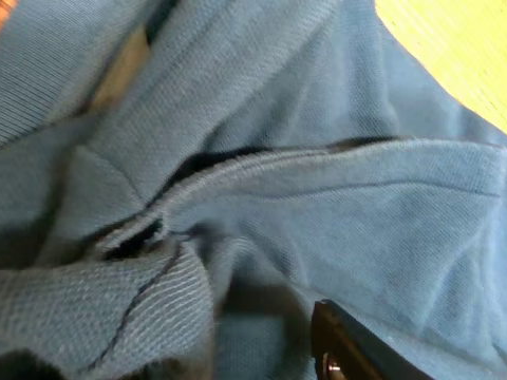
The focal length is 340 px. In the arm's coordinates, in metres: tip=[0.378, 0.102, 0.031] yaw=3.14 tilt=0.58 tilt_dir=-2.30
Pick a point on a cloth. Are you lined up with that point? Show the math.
Cloth: at (130, 246)
Spot straight below the gripper: (212, 297)
Gap right in the picture: about -0.025 m
Gap up in the picture: about 0.019 m
Picture right, in the arm's axes = (cos(yaw), sin(yaw)) = (cos(3.14), sin(3.14)) = (-1.000, 0.002)
Picture up, in the arm's axes = (-sin(yaw), cos(yaw)) = (-0.002, -1.000)
Move = gap right * picture right + gap up * picture up = -0.025 * (-1.000, 0.002) + 0.019 * (-0.002, -1.000) = (0.025, -0.019) m
Goal = tip + move = (0.378, 0.102) + (0.025, -0.019) = (0.403, 0.083) m
Distance to move = sqrt(0.025^2 + (-0.019)^2) = 0.031 m
Lined up (within 0.02 m)? 0.031 >= 0.02, so no
